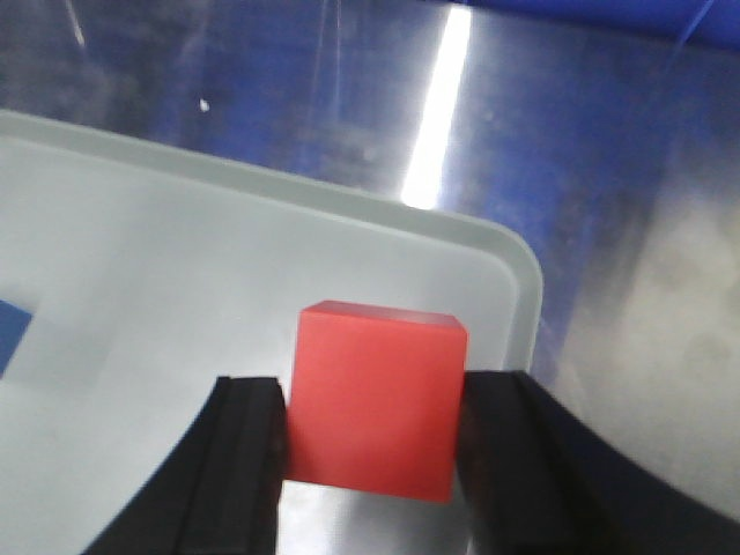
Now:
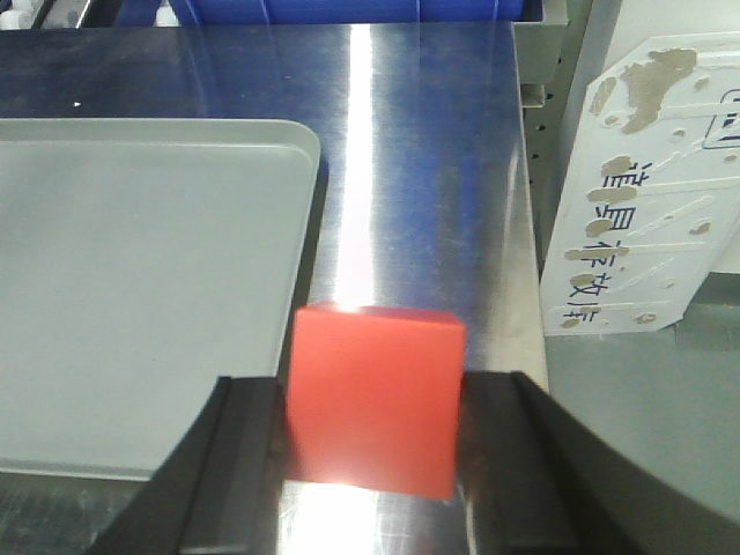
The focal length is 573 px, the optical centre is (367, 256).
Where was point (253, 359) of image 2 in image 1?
out of view
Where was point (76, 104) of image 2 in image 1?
[203, 106]
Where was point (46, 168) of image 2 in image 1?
[169, 221]
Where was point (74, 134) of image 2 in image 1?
[205, 175]
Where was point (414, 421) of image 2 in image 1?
moved
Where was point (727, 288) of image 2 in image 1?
out of view
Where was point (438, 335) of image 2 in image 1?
moved
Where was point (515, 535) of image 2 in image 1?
on the gripper
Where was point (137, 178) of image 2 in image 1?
[285, 265]
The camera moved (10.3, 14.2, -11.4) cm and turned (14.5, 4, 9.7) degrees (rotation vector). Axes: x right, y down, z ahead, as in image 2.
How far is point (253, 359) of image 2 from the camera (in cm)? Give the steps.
In image 1: out of view, so can't triangulate
Depth by eye ≈ 30.9 cm
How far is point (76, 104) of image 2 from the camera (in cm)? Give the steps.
In image 1: (203, 106)
Lens distortion: small
With the camera's turn undone = (203, 106) rotated by (-14.5, -4, -9.7) degrees = (153, 285)
Parallax in y = 285 − 104 = 181 px
Pixels from centre = 285 − 256 = 29 px
Depth = (focal length × move down − pixels from centre × move ahead) ÷ parallax = (573 × 14.2 − 29 × (-11.4)) ÷ 181 = (8136.6 − (-330.6)) ÷ 181 = 8467.2 ÷ 181 = 46.8 cm
